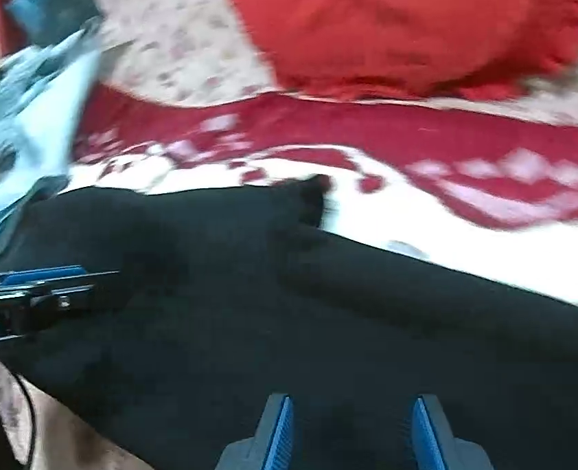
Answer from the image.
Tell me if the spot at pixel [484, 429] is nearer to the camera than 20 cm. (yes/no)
Yes
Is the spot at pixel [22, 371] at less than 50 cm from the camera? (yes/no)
Yes
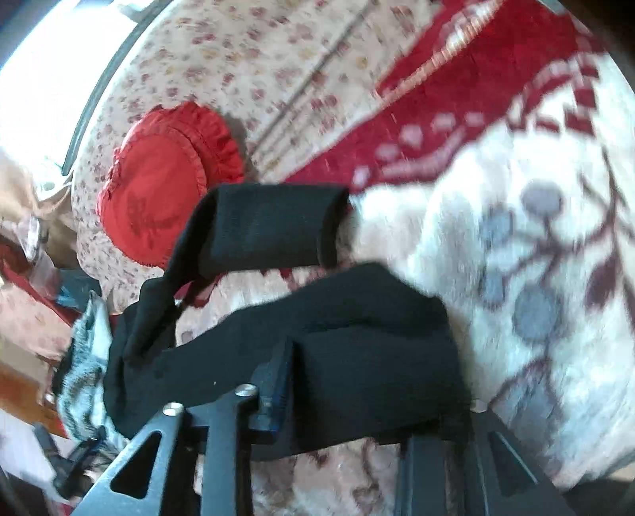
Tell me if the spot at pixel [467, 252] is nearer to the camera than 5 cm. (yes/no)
No
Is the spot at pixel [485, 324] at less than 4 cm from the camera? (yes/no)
No
